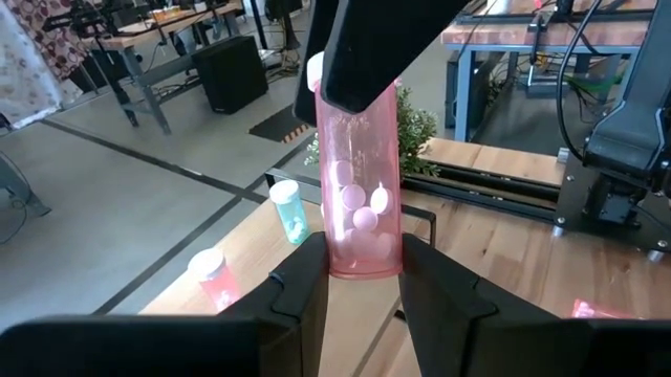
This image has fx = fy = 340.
[INFO] the pink bottle near 361,199 observed depth: 10 centimeters.
[INFO] the spot at 488,32 observed depth: 129 centimeters.
[INFO] the spot at 317,90 observed depth: 10 centimeters.
[INFO] the spot at 57,44 observed depth: 417 centimeters.
[INFO] the spot at 113,208 observed depth: 223 centimeters.
[INFO] the spot at 112,87 observed depth: 308 centimeters.
[INFO] the spot at 251,175 z-depth: 230 centimeters.
